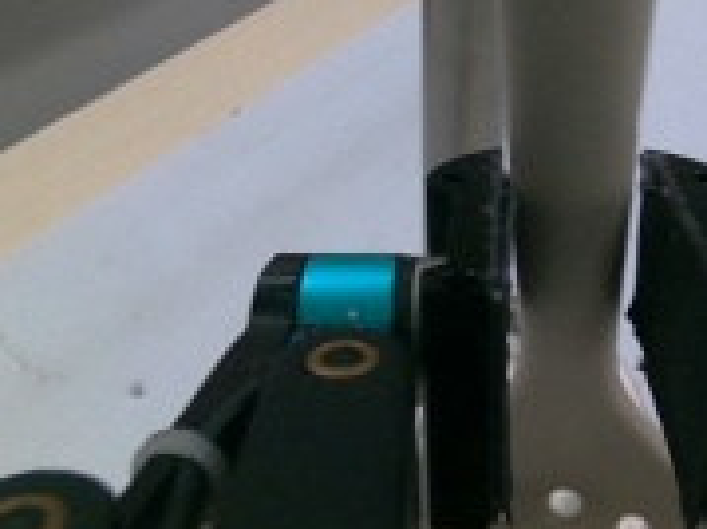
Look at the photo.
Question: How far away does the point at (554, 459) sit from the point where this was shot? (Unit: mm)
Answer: 109 mm.

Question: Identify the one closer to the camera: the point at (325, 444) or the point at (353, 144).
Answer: The point at (325, 444).

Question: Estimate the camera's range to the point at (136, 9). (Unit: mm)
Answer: 1512 mm.

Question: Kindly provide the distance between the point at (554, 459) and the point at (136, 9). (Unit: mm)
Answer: 1531 mm.

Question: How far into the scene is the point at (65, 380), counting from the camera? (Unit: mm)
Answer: 344 mm.

